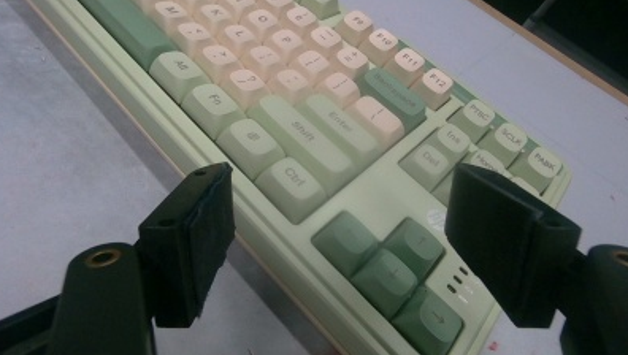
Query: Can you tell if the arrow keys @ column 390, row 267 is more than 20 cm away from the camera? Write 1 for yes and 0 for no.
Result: 0
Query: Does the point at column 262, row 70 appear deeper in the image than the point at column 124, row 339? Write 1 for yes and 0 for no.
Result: 1
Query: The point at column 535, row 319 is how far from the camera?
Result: approximately 7.1 cm
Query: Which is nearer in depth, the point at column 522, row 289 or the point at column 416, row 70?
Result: the point at column 522, row 289
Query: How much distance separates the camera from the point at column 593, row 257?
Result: approximately 6.3 cm
